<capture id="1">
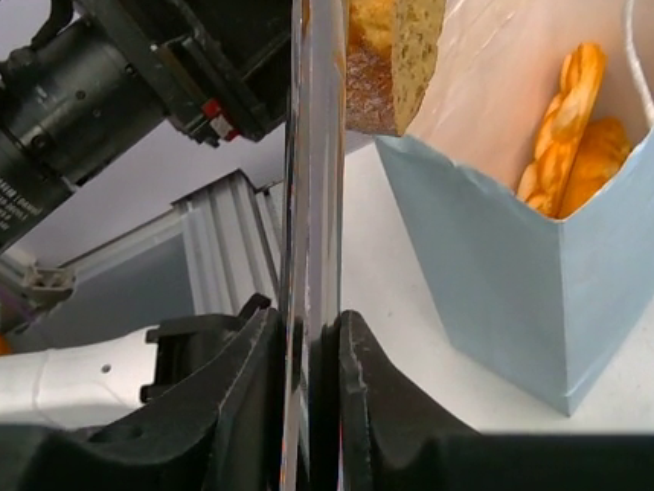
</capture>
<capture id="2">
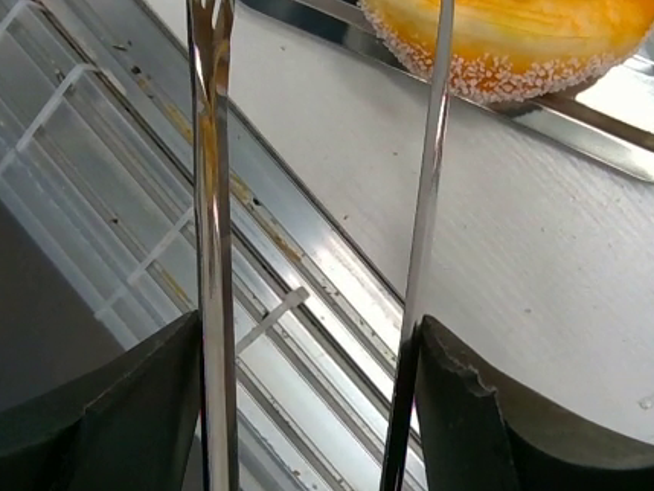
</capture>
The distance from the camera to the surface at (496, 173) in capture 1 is 44.0 centimetres.
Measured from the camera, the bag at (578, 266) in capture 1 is 26.8 centimetres away.
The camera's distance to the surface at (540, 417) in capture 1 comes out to 44.8 centimetres.
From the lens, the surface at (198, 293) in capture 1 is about 65.1 centimetres away.
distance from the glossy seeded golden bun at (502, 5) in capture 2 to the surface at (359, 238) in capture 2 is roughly 12.5 centimetres
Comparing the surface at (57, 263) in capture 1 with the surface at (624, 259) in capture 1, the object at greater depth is the surface at (57, 263) in capture 1.
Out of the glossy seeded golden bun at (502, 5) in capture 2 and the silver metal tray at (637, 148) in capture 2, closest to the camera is the glossy seeded golden bun.
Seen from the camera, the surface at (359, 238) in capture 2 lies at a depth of 29.3 centimetres.
